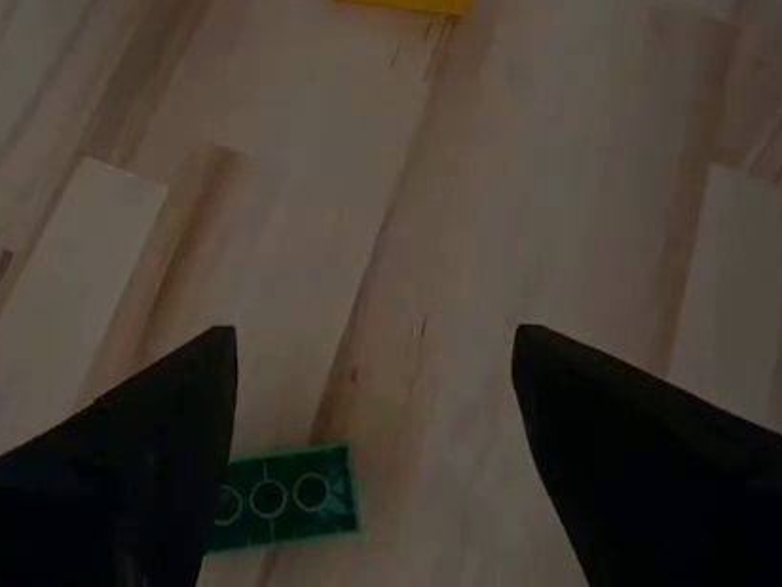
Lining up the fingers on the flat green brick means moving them 1.0 inches left and 4.0 inches down.
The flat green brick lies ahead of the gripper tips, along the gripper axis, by 3.2 inches.
